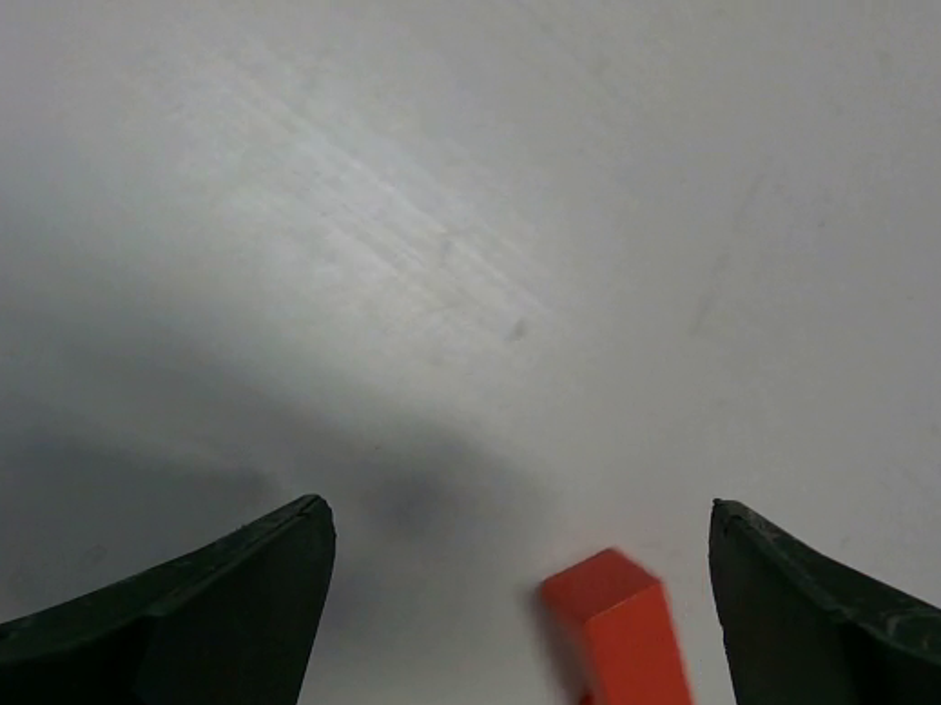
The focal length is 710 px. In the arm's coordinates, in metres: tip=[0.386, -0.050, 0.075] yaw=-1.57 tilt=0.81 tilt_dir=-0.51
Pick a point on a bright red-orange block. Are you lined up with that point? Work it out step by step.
Bright red-orange block: at (619, 656)
Going straight down, the gripper lands at: (428, 455)
Error right in the picture ≈ 0.047 m
Error up in the picture ≈ -0.060 m
Picture right, in the arm's axes = (cos(yaw), sin(yaw)) = (cos(-1.57), sin(-1.57)) = (0.001, -1.000)
Picture up, in the arm's axes = (-sin(yaw), cos(yaw)) = (1.000, 0.001)
Move = error right * picture right + error up * picture up = 0.047 * (0.001, -1.000) + (-0.060) * (1.000, 0.001) = (-0.060, -0.047) m
Target = tip + move = (0.386, -0.050) + (-0.060, -0.047) = (0.326, -0.097) m
Distance to move = sqrt((-0.060)^2 + (-0.047)^2) = 0.076 m
Lined up (within 0.02 m)? 0.076 >= 0.02, so no
